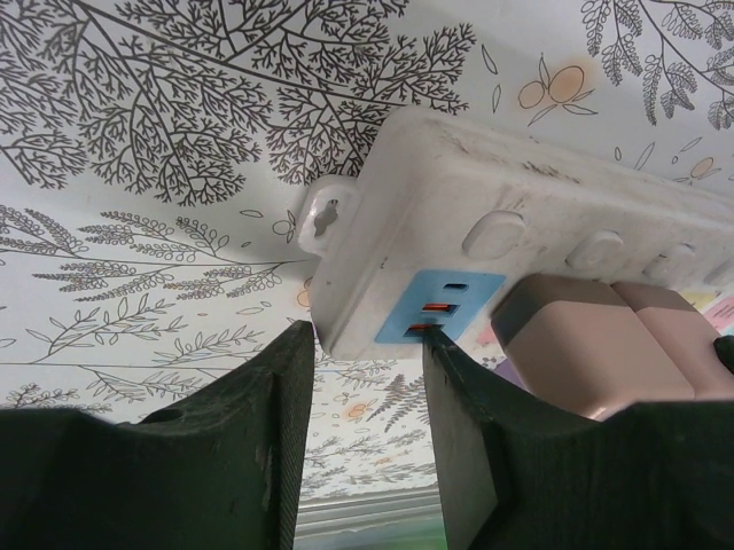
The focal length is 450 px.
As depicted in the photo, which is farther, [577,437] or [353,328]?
[353,328]

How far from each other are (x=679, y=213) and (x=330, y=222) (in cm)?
11.2

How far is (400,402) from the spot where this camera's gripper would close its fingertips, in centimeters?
12.3

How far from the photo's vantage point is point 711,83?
0.145 metres

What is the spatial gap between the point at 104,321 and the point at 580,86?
16.5 centimetres

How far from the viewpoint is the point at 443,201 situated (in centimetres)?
10.6

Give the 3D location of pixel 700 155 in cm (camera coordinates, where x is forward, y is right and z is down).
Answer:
(17.0, 12.9, -4.6)

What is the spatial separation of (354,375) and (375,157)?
12.8cm

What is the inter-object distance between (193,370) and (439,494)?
0.115m

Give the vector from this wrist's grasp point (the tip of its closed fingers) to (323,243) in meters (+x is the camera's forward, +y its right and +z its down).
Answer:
(-0.007, -0.014, -0.029)

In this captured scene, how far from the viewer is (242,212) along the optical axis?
5.11 inches

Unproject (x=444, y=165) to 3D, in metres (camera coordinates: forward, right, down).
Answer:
(0.101, 0.018, -0.025)

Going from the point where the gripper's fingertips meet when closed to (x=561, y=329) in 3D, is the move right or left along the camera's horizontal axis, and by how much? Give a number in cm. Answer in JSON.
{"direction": "right", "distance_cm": 5.6}

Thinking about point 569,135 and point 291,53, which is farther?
point 569,135

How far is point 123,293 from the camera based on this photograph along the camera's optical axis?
13.9 centimetres

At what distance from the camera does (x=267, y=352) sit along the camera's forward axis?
11.3 centimetres

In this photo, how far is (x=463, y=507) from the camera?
0.075m

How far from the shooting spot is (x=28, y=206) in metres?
0.110

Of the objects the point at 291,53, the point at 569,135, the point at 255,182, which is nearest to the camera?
the point at 291,53

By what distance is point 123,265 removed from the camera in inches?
5.17

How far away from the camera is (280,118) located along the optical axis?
0.368 feet

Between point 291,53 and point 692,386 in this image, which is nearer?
point 291,53

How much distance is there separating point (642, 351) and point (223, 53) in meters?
0.137

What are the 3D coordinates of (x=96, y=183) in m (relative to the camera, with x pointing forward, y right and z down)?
(0.111, -0.066, -0.023)

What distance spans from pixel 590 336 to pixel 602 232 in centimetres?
3.2

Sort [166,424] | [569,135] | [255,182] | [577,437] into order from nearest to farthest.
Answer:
[577,437] → [166,424] → [255,182] → [569,135]

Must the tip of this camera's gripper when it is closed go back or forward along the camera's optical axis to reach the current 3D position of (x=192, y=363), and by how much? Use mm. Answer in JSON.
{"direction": "forward", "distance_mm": 26}
